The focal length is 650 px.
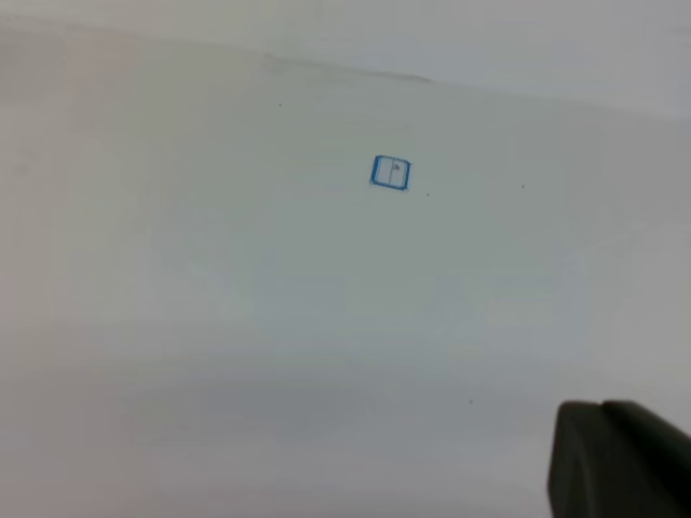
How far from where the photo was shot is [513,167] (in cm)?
50.5

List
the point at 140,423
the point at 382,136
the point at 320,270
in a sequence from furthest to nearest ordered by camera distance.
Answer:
1. the point at 382,136
2. the point at 320,270
3. the point at 140,423

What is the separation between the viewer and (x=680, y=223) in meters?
0.49

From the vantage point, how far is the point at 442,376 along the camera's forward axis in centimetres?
34.2

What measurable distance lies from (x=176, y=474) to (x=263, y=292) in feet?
0.38

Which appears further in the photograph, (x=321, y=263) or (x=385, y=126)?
(x=385, y=126)

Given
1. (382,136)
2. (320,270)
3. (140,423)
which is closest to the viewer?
(140,423)

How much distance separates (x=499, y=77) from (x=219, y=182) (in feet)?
1.00

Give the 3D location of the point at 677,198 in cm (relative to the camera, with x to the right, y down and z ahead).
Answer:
(27.1, -6.3, 52.2)

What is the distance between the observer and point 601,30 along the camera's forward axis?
0.57 meters

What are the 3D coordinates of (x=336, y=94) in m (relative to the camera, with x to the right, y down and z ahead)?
(0.002, -0.148, 0.531)

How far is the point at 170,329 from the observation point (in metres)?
0.33

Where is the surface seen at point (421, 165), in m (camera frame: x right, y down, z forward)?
(0.064, -0.083, 0.481)

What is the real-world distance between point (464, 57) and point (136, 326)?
1.302 ft

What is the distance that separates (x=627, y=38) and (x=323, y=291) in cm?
40.2

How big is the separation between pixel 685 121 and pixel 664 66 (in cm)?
5.7

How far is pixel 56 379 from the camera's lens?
295mm

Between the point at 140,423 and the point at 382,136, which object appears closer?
the point at 140,423

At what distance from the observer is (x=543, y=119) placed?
572 millimetres

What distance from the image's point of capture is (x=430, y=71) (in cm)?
58.4

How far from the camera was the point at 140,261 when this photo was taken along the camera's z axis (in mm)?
356

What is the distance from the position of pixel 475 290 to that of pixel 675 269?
161 mm
